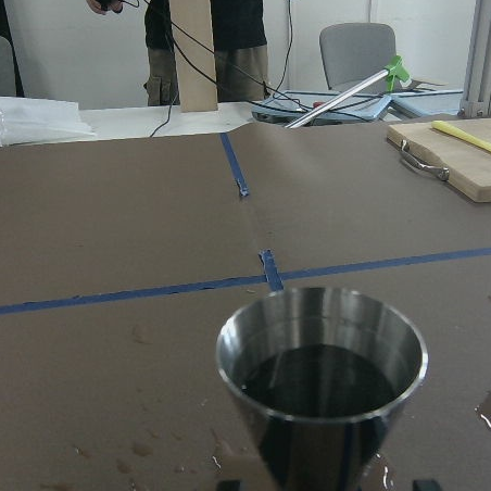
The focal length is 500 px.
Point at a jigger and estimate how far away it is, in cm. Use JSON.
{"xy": [322, 365], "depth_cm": 16.8}
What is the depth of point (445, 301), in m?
0.34
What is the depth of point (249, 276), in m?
0.37
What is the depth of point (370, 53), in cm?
231.2
